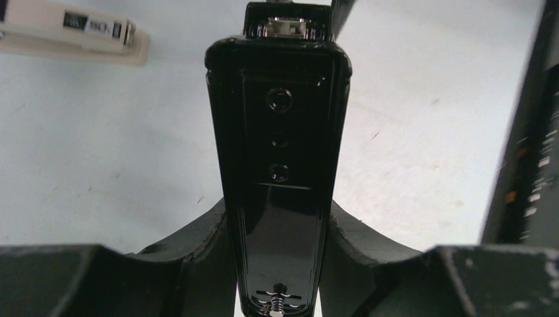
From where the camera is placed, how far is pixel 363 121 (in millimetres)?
254

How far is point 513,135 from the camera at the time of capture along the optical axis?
25.7 centimetres

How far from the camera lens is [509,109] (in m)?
0.256

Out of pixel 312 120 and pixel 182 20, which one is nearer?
pixel 312 120

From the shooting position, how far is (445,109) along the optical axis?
0.256 metres

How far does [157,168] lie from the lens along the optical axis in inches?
9.76

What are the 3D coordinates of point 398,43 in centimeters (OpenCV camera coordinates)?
(10.9, -10.7, 26.0)

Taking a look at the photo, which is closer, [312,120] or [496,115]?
[312,120]

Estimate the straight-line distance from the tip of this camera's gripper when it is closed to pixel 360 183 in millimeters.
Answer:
123

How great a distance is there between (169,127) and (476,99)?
0.279 metres

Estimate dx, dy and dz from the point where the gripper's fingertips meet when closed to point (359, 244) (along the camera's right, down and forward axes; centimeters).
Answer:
(2.3, 0.5, -7.4)

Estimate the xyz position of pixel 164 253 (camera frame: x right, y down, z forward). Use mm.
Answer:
(-27, 22, 65)

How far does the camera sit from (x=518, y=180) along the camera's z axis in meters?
0.257

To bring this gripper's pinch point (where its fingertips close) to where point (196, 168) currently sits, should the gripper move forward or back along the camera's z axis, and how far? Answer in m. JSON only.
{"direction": "forward", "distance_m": 0.099}

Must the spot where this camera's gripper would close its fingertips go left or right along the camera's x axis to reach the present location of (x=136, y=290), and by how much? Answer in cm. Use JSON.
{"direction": "left", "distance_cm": 2.0}

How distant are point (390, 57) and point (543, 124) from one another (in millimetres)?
153

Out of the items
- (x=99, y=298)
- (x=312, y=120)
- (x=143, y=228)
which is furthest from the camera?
(x=143, y=228)

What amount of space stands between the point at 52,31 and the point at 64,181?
12.2 centimetres

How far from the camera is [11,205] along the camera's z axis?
244mm

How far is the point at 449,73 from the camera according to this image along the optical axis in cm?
25.8

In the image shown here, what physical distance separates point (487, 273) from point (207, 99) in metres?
0.248

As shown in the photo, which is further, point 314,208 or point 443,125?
point 443,125

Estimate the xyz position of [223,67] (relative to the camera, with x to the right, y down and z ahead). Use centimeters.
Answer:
(-1.3, -2.1, 6.5)

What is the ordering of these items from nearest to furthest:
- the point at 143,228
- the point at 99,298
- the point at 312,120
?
the point at 99,298 → the point at 312,120 → the point at 143,228

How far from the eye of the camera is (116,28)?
0.223m

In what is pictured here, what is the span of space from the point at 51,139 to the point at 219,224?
0.796ft

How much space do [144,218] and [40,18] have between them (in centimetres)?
17.2
